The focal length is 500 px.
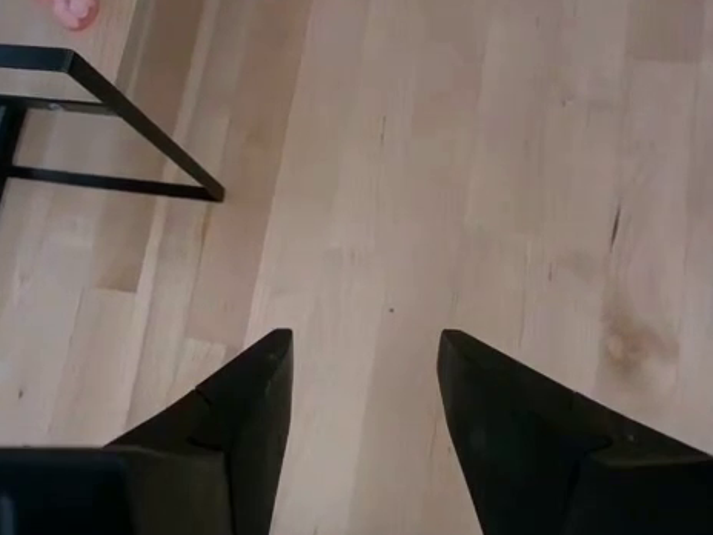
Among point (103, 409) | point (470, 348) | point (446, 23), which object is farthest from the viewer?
point (446, 23)

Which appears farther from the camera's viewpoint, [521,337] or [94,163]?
[94,163]

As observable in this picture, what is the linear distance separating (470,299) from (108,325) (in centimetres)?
27.0

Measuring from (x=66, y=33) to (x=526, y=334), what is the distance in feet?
1.067

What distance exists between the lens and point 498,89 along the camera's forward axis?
1.247ft

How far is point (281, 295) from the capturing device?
361 mm

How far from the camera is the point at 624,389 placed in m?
0.327

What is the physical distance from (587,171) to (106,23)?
31.6 cm

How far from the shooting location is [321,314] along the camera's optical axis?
0.355 meters

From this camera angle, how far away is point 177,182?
1.277 feet

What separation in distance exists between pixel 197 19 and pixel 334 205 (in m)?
0.213

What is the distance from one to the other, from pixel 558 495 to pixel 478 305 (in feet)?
0.942

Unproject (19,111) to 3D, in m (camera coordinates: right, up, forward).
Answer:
(-0.295, 0.137, 0.412)

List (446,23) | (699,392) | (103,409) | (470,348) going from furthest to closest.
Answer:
(446,23) → (103,409) → (699,392) → (470,348)

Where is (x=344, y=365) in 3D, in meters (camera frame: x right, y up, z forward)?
(-0.009, -0.068, 0.346)

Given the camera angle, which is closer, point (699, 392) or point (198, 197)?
point (699, 392)

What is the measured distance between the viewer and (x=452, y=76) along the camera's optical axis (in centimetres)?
38.7

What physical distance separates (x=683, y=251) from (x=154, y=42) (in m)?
0.439

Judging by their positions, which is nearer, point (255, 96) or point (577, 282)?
point (577, 282)

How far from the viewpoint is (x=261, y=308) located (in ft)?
1.182

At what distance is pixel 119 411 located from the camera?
0.352 metres

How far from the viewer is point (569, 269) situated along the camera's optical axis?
0.346 m

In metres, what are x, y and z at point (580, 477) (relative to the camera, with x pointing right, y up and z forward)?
(0.027, -0.025, 0.061)
